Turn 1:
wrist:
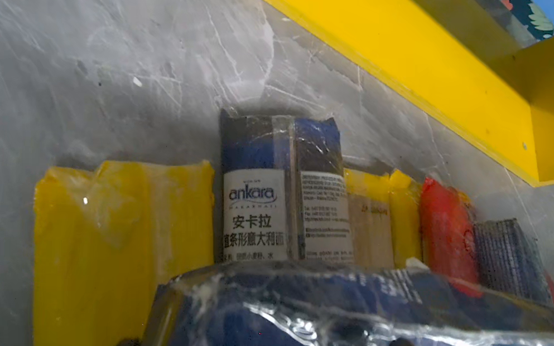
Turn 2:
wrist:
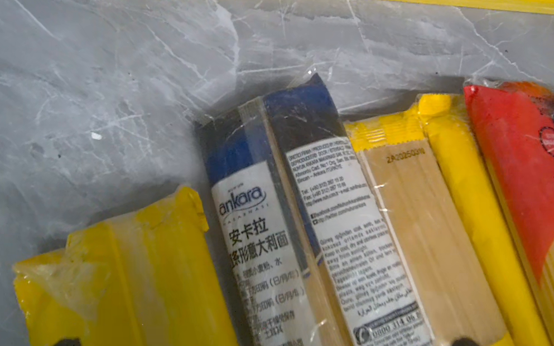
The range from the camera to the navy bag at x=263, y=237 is seven inches.
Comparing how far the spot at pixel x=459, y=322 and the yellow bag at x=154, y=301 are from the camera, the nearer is the yellow bag at x=154, y=301.
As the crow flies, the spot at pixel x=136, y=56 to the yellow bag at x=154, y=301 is six inches.
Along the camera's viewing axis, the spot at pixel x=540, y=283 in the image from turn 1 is eleven inches out.
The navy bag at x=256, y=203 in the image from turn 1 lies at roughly eight inches from the camera.
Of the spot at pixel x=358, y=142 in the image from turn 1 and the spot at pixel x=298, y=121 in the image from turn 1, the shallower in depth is the spot at pixel x=298, y=121 in the image from turn 1.
